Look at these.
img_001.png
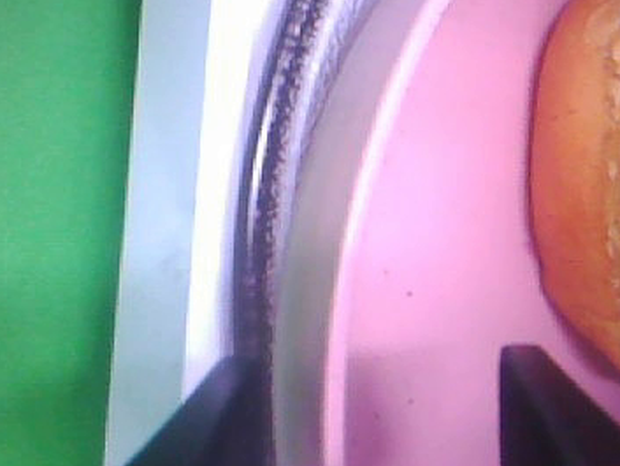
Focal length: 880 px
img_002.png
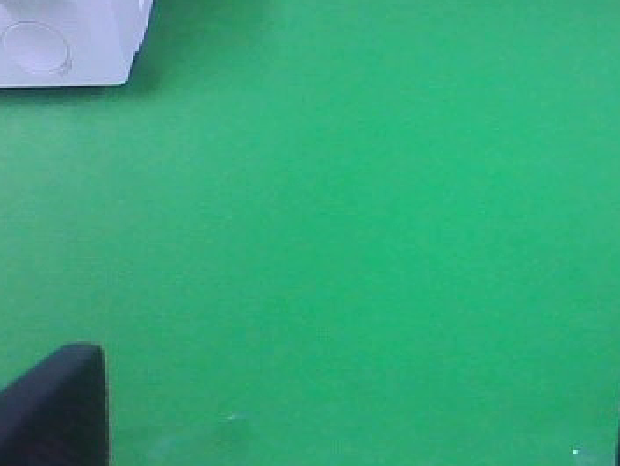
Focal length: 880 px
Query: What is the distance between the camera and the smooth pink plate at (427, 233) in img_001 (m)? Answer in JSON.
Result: {"answer_m": 0.178}
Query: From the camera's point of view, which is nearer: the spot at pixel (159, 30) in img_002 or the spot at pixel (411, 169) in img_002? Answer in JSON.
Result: {"answer": "spot at pixel (411, 169) in img_002"}
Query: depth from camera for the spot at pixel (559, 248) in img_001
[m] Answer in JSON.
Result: {"answer_m": 0.192}
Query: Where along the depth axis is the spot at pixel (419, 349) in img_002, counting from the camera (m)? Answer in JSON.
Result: {"answer_m": 0.412}
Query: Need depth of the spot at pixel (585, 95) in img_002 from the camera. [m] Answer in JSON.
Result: {"answer_m": 0.518}
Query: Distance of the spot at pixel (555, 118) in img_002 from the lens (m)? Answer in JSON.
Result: {"answer_m": 0.506}
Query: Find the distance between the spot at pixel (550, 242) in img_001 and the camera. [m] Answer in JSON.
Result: {"answer_m": 0.194}
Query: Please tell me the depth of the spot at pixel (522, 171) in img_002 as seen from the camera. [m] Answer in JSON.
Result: {"answer_m": 0.481}
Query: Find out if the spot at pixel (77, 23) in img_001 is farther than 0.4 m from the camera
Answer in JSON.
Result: {"answer": false}
